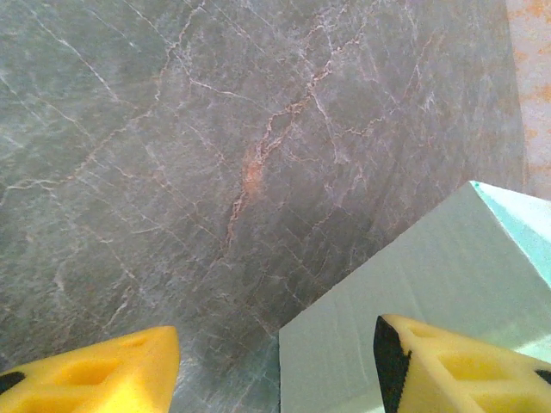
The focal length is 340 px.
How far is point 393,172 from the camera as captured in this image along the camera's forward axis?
0.767ft

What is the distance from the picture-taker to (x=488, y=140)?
0.399 meters

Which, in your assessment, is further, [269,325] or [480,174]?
[480,174]

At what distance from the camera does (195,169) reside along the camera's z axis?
12.7cm

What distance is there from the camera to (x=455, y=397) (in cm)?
5.5

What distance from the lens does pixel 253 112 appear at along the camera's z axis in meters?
0.148

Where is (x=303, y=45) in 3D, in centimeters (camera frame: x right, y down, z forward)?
(1.6, -8.3, 17.2)

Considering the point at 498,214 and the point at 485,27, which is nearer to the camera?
the point at 498,214

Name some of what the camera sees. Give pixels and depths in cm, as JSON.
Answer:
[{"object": "box", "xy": [430, 275], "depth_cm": 10.2}]

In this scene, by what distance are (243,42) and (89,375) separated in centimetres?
13.2

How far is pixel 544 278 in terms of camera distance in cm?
8.0

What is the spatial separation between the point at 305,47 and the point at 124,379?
0.165 metres

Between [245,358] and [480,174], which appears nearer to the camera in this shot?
[245,358]

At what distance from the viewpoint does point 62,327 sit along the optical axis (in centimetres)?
9.6

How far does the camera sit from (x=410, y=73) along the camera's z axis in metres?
0.257

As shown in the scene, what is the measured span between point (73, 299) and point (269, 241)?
7.9 cm

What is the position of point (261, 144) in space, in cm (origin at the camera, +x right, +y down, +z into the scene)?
(-0.4, -2.8, 15.1)

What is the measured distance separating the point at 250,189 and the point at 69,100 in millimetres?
73
